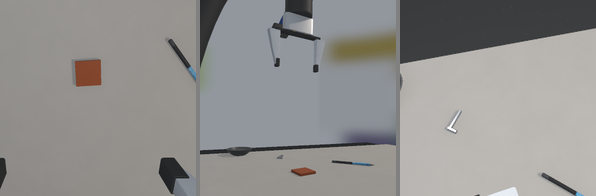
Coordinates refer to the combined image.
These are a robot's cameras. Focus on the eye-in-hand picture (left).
Ignoring left-right and up-down, how far ahead of the fingers along the tool axis is the pen? Spell it out. -> two hundred fifty-seven millimetres
I need to point straight at the tile. How much left/right, how much up/down? Spell it out. -> twenty-six millimetres right, six millimetres up
How far must the end effector move forward until its tips are level with the tile? Spell it out. -> two hundred fifty-seven millimetres
How far left or right of the fingertips is the pen? Spell it out. -> two hundred millimetres right
